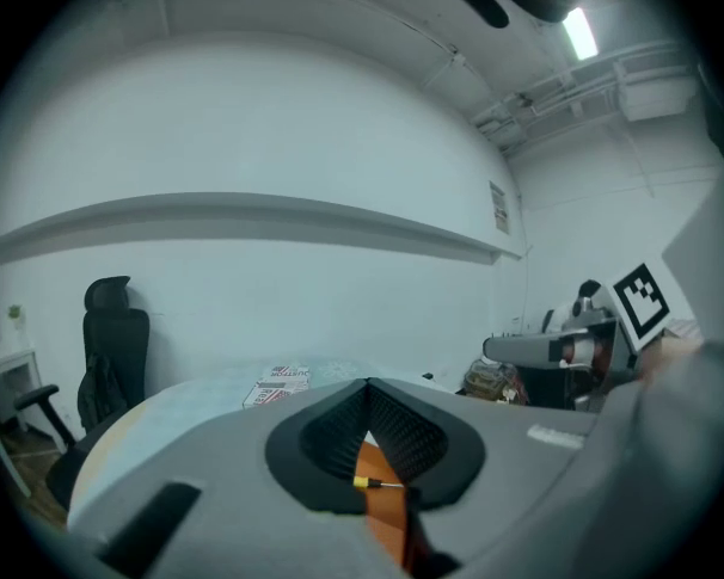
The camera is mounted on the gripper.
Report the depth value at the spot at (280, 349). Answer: 31 inches
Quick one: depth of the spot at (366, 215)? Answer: 37 inches
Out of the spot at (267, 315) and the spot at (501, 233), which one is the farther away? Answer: The spot at (501, 233)
